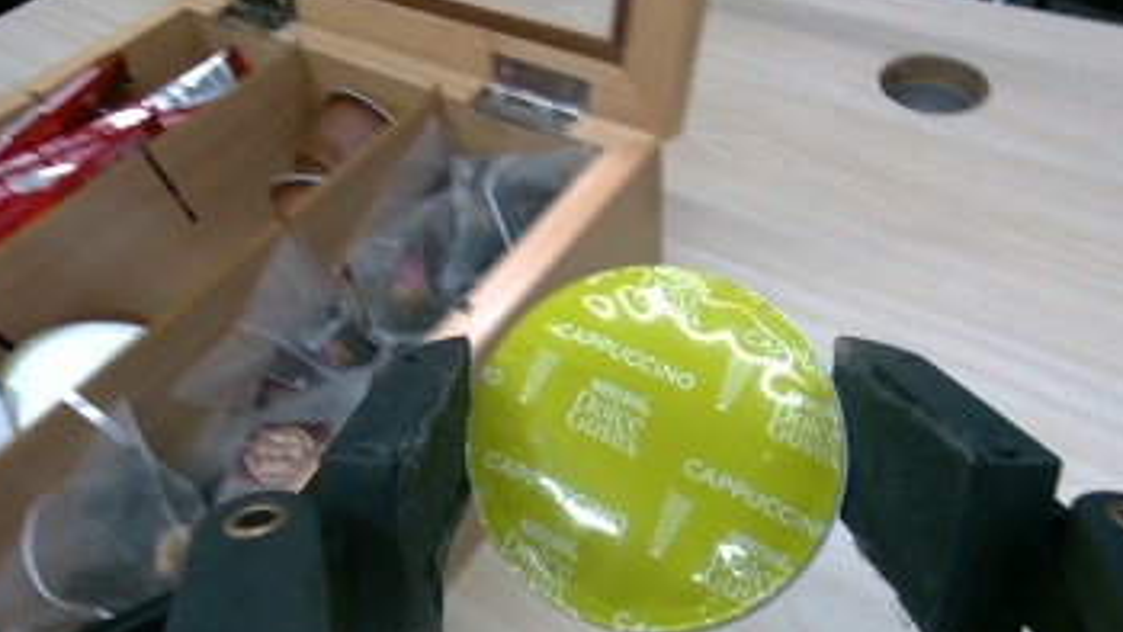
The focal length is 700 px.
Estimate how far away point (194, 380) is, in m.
0.189
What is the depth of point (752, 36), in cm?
36.8
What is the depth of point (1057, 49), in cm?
33.9
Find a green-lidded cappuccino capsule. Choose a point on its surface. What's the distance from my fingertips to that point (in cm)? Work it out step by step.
Where the fingertips would meet: at (644, 380), depth: about 11.2 cm
Green-lidded cappuccino capsule: at (659, 431), depth: about 8.3 cm
Forward = object depth - fingertip depth = 8.3 - 11.2 = -2.9 cm
Right of the fingertips: about 0.0 cm
Down from the fingertips: about 0.4 cm
Straight-line distance = sqrt(forward^2 + right^2 + down^2) = sqrt((-2.9)^2 + 0.0^2 + 0.4^2) = 2.9 cm
